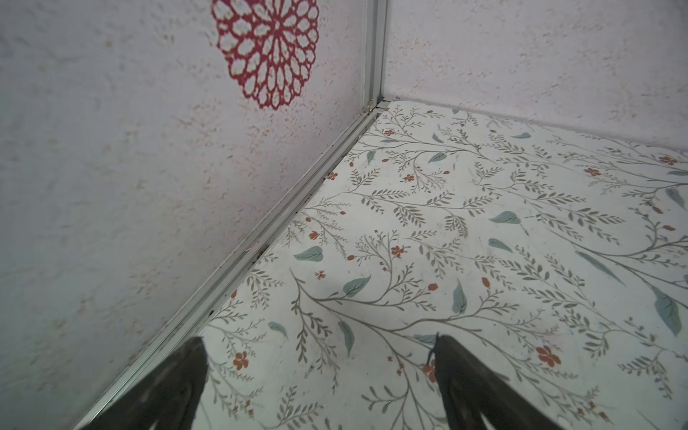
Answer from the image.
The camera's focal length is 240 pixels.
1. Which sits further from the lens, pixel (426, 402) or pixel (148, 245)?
Pixel (148, 245)
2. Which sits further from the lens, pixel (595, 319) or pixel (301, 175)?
Pixel (301, 175)
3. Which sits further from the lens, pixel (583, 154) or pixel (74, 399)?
Pixel (583, 154)
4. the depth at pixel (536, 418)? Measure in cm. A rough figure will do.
6cm
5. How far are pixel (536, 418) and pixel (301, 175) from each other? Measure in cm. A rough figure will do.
40cm
